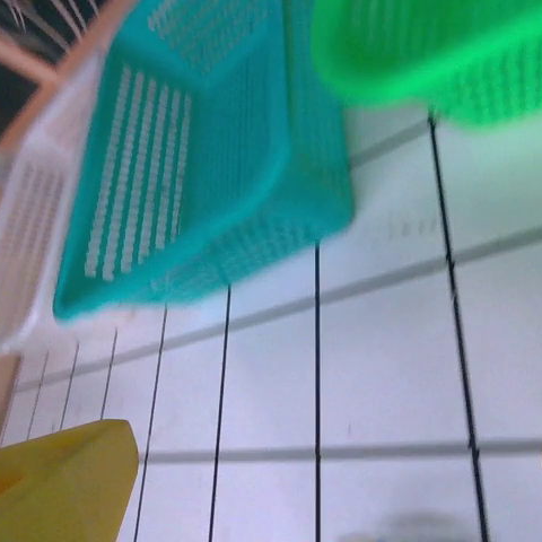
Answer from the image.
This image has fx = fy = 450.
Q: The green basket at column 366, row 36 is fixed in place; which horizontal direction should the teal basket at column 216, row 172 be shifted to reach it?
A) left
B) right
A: B) right
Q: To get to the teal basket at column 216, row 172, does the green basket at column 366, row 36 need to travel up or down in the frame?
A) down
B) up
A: A) down
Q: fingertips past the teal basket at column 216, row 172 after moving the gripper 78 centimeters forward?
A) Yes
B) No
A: A) Yes
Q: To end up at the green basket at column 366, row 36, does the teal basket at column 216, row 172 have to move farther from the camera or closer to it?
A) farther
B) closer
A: B) closer
